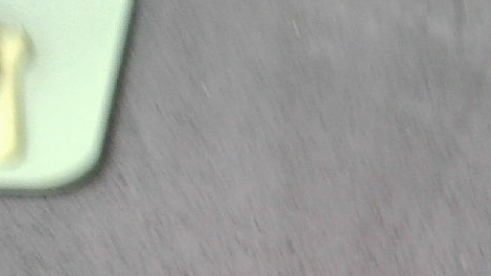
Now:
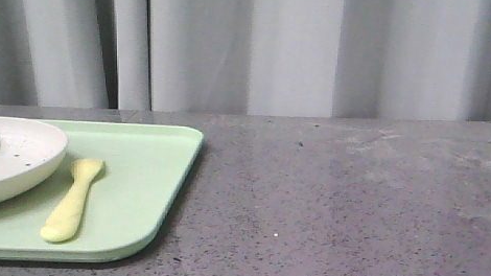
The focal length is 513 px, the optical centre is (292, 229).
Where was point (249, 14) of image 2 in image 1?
out of view
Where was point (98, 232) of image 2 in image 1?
[42, 148]
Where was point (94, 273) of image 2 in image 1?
[47, 202]
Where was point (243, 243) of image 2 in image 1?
[188, 156]
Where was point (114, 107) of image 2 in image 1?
out of view
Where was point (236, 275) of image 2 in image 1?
[184, 200]
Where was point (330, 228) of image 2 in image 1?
[271, 132]
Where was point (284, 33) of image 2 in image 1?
out of view
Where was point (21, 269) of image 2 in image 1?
out of view
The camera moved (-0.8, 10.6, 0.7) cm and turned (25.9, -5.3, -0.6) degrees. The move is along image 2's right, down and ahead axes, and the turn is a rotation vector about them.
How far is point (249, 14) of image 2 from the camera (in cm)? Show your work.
Match in image 1: out of view, so can't triangulate
Estimated depth ≈ 59.9 cm
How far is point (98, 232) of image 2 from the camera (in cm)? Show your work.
Match in image 1: (42, 148)
Lens distortion: small
With the camera's turn undone = (42, 148) rotated by (-25.9, 5.3, 0.6) degrees = (92, 381)
Shift in y = 381 − 232 = 149 px
Pixels from centre = 381 − 229 = 152 px
Depth = (focal length × move down − pixels from centre × move ahead) ÷ shift = (513 × 10.6 − 152 × 0.7) ÷ 149 = (5437.8 − 106.4) ÷ 149 = 5331.4 ÷ 149 = 35.8 cm
